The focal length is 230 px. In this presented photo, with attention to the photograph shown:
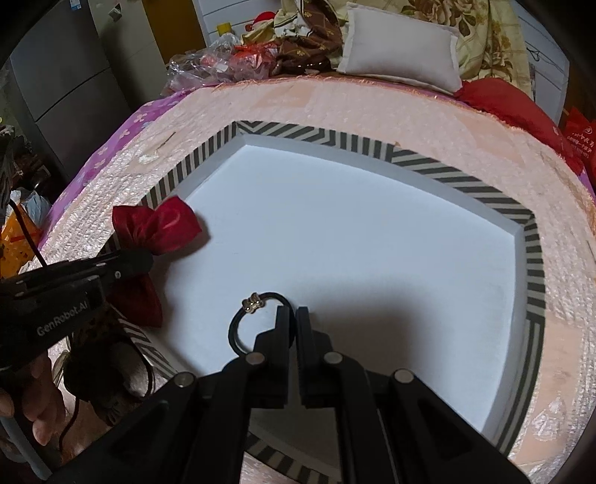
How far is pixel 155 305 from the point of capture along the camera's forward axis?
0.144 meters

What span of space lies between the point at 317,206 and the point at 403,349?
12.5 cm

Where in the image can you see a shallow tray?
[533,261]

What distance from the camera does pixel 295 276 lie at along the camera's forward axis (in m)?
0.153

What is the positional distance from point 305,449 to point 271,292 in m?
0.104

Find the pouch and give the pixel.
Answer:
[157,223]

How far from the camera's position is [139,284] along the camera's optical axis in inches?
5.82

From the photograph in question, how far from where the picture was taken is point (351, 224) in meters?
0.167

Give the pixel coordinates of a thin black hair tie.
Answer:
[242, 324]

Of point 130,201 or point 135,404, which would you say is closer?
point 135,404

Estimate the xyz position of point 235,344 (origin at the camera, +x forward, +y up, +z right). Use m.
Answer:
(0.133, -0.057, -0.033)

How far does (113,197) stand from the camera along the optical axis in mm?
275

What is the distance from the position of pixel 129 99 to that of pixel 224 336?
1820 millimetres

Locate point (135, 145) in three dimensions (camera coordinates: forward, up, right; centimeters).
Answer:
(37.0, 23.7, -33.0)

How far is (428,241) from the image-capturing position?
0.148m

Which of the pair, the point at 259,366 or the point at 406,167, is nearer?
the point at 259,366

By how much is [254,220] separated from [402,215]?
0.398ft

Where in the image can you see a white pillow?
[402,45]

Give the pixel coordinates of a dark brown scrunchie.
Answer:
(101, 369)

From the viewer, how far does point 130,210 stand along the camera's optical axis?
15.5 cm

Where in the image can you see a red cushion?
(503, 97)

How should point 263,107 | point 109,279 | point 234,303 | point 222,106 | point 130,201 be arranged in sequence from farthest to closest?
1. point 222,106
2. point 263,107
3. point 130,201
4. point 234,303
5. point 109,279

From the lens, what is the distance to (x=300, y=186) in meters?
0.198
